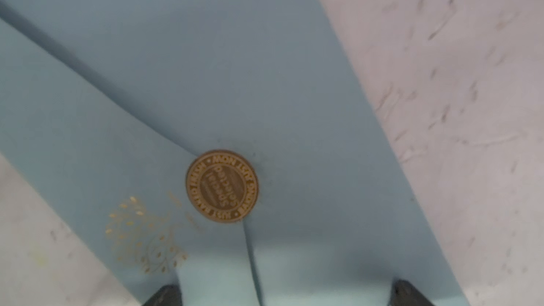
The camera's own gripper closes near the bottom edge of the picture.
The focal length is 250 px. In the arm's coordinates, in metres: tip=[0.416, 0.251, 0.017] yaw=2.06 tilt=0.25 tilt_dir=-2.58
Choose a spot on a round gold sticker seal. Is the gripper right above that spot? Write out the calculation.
Round gold sticker seal: pixel (221, 186)
Where the gripper would land: (284, 289)
Error right in the image ≈ -0.022 m
Error up in the image ≈ 0.041 m
Image right, in the arm's axes = (cos(yaw), sin(yaw)) = (cos(2.06), sin(2.06)) = (-0.470, 0.883)
Image up, in the arm's axes = (-sin(yaw), cos(yaw)) = (-0.883, -0.470)
Move = error right × image right + error up × image up = -0.022 × (-0.470, 0.883) + 0.041 × (-0.883, -0.470) = (-0.026, -0.039) m
New position = tip + move = (0.416, 0.251) + (-0.026, -0.039) = (0.390, 0.212) m
Distance to move = √((-0.026)² + (-0.039)²) = 0.047 m
Lined up (within 0.02 m)? 0.047 ≥ 0.02, so no
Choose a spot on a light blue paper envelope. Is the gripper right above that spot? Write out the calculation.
Light blue paper envelope: pixel (278, 92)
Where the gripper would land: (284, 289)
Error right in the image ≈ -0.002 m
Error up in the image ≈ 0.071 m
Image right, in the arm's axes = (cos(yaw), sin(yaw)) = (cos(2.06), sin(2.06)) = (-0.470, 0.883)
Image up, in the arm's axes = (-sin(yaw), cos(yaw)) = (-0.883, -0.470)
Move = error right × image right + error up × image up = -0.002 × (-0.470, 0.883) + 0.071 × (-0.883, -0.470) = (-0.062, -0.035) m
New position = tip + move = (0.416, 0.251) + (-0.062, -0.035) = (0.354, 0.216) m
Distance to move = √((-0.062)² + (-0.035)²) = 0.071 m
Lined up (within 0.02 m)? 0.071 ≥ 0.02, so no
